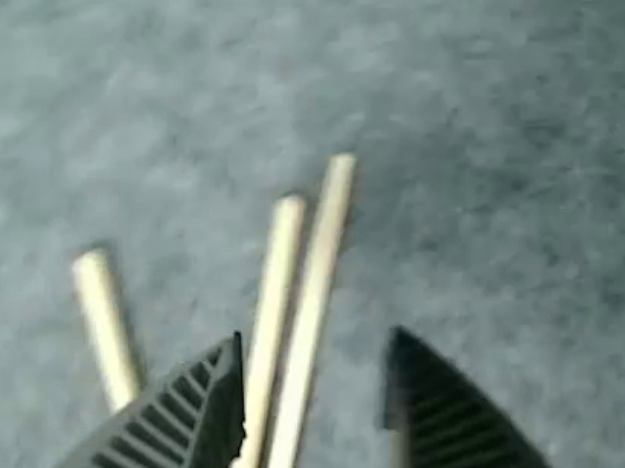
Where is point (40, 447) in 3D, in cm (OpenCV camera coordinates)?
(-7.3, 5.7, 18.2)

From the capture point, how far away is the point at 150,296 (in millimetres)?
171

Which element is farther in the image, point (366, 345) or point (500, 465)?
point (366, 345)

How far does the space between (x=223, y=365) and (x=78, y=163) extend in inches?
3.03

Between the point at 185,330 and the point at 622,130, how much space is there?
113 millimetres

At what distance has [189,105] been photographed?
0.165 m

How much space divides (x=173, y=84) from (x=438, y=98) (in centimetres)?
6.2

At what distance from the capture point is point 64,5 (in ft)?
0.540

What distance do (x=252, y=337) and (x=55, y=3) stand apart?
9.1 centimetres

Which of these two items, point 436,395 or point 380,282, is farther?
point 380,282

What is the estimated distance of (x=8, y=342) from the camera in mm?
177

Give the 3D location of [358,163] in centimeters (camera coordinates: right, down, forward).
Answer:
(1.1, -1.6, 16.2)

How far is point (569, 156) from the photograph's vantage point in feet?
0.522

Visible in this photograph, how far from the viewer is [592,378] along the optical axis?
16.4 centimetres

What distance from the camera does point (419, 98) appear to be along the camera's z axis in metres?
0.160

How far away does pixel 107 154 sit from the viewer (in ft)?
0.551

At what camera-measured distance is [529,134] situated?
159 millimetres

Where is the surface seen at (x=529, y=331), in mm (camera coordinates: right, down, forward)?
(52, 24, 165)

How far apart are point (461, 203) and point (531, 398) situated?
5.2cm

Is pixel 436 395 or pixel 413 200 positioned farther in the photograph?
pixel 413 200

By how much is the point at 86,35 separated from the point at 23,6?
0.016 m
